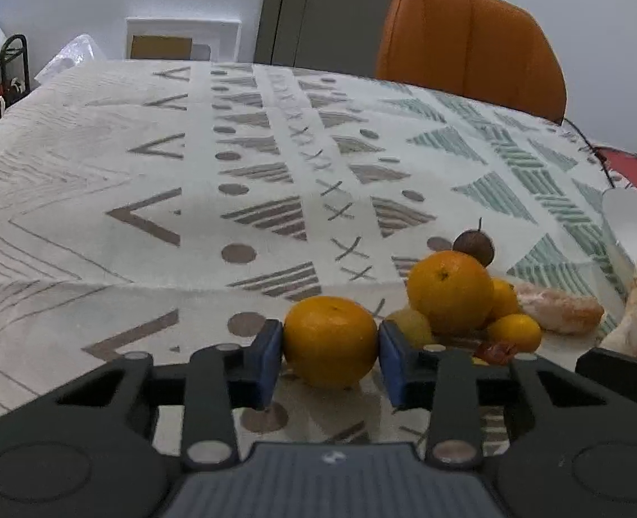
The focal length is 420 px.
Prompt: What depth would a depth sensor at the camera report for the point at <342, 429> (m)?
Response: approximately 0.157 meters

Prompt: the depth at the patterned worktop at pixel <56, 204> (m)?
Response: approximately 0.212 meters

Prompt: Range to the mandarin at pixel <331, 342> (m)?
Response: approximately 0.152 meters

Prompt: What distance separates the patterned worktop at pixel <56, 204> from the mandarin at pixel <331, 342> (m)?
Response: approximately 0.181 meters

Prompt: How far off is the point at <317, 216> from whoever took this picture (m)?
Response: approximately 0.249 meters

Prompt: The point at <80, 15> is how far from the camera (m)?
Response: approximately 1.243 meters

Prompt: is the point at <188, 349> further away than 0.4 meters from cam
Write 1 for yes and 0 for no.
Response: 0

